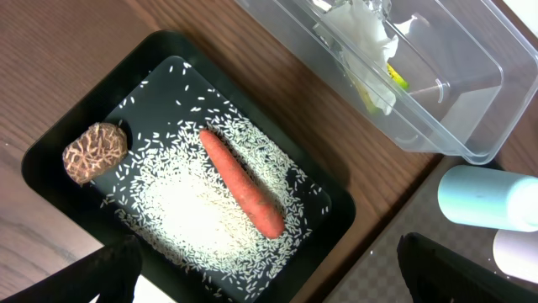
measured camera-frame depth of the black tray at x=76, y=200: 26.4 cm
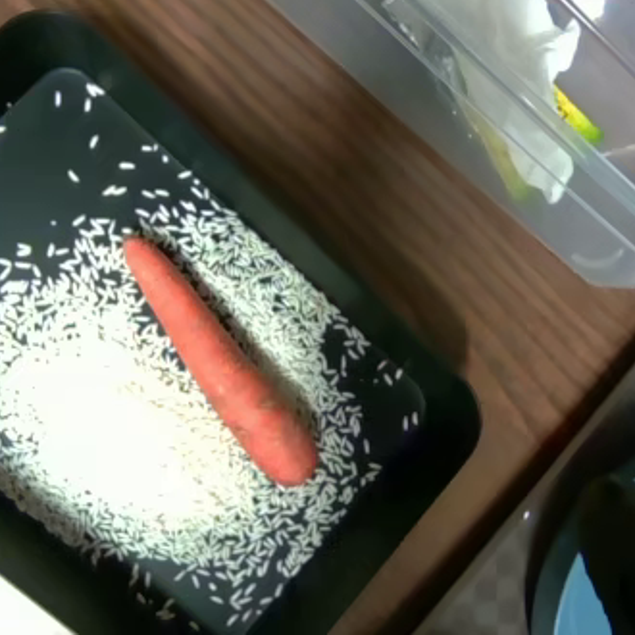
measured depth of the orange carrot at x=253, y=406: 27.7 cm
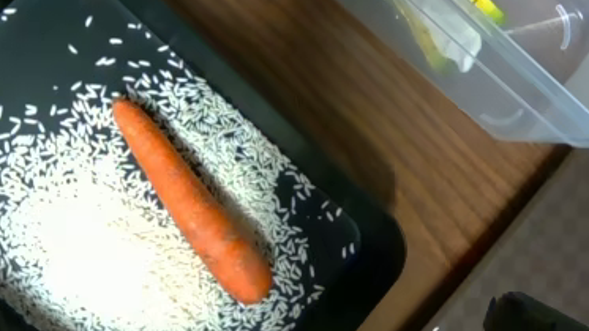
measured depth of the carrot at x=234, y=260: 27.8 cm
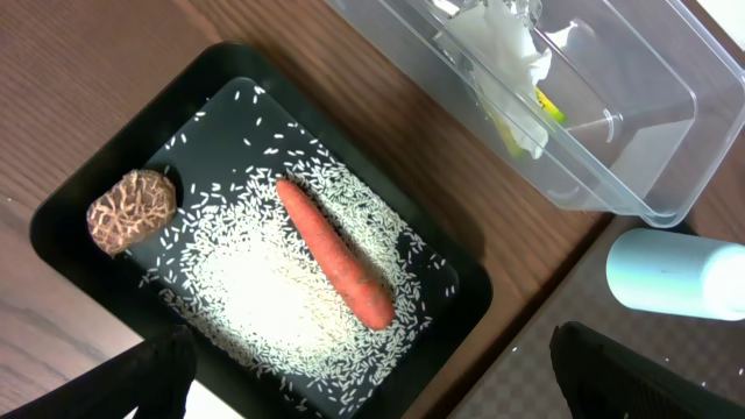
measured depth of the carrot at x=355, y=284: 27.7 cm
